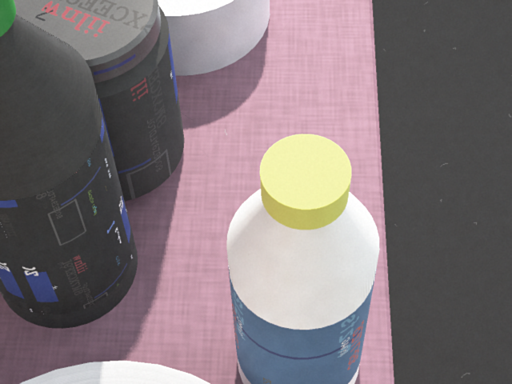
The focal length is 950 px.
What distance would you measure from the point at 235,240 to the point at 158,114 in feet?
0.401

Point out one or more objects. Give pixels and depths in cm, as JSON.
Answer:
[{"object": "bottle", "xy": [302, 268], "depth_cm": 32.6}]

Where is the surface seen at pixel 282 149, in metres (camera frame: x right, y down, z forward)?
(0.009, -0.014, 0.317)

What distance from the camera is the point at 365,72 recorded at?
1.750ft

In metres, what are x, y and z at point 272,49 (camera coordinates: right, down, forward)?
(0.009, -0.082, 0.544)

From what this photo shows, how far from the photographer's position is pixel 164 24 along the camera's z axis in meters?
0.434

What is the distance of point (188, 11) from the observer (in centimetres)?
49.6

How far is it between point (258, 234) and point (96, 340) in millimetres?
150

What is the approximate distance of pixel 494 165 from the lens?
1.546 m

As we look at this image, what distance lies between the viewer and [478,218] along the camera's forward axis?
1491 mm

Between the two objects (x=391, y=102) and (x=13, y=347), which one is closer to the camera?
(x=13, y=347)

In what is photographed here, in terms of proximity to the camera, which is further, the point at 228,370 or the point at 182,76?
the point at 182,76

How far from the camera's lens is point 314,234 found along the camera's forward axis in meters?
0.319

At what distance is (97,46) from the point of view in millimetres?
403

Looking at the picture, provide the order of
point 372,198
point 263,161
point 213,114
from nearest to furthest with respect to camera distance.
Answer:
point 263,161
point 372,198
point 213,114

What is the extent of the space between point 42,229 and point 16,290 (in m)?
0.059

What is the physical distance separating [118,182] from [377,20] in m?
1.376

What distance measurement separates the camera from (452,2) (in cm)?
174.7
